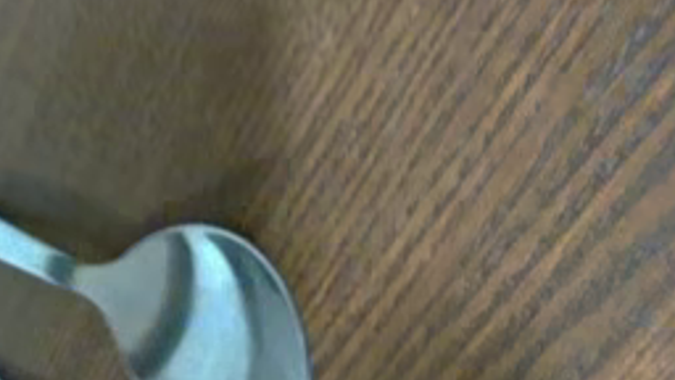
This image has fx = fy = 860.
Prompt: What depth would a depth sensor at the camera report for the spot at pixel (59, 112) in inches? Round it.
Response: Roughly 8 in

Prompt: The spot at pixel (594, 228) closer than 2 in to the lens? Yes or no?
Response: No

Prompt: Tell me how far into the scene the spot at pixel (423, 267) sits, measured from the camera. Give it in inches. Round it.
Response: Roughly 6 in

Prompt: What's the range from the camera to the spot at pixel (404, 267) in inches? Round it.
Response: Roughly 6 in

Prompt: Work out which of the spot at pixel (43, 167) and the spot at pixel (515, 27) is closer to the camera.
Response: The spot at pixel (515, 27)

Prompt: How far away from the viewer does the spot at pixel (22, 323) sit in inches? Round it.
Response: Roughly 8 in

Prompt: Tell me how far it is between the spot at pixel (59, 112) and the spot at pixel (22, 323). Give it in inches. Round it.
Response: Roughly 2 in

